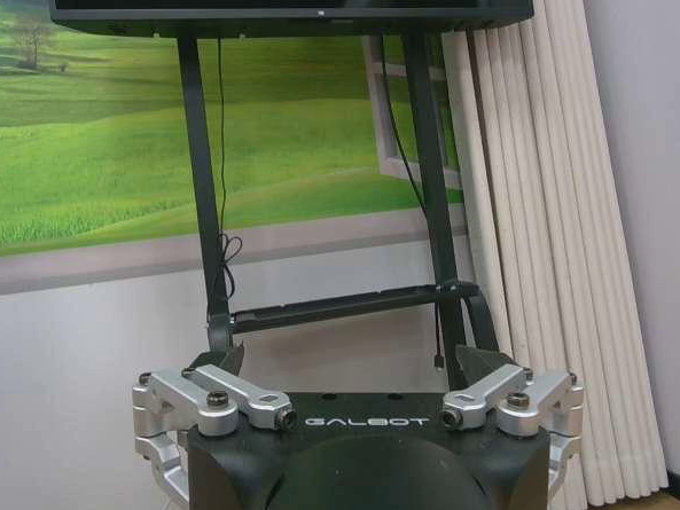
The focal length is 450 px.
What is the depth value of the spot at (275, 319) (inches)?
31 in
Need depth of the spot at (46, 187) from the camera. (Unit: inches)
39 in
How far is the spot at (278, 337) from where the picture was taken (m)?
1.08 m
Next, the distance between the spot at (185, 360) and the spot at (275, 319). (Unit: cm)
38 cm
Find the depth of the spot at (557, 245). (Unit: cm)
107 cm
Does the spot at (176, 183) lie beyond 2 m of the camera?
no
